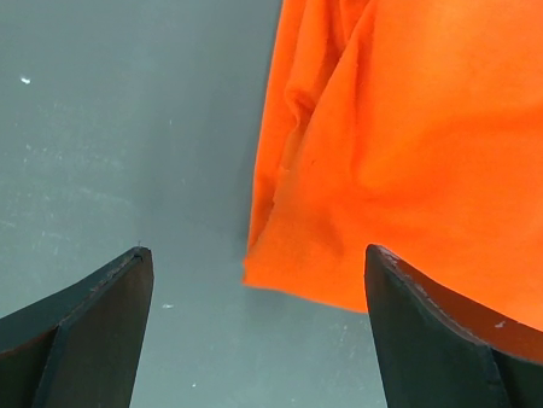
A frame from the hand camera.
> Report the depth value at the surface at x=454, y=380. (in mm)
Around 83 mm.
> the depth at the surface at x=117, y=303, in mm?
Around 113 mm.
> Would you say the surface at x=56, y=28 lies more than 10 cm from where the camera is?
Yes.
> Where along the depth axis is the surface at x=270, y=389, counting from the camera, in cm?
Around 22.4 cm.
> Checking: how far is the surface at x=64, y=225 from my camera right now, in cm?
Around 21.1 cm.
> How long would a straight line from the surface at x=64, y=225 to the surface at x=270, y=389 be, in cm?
Around 12.3 cm.
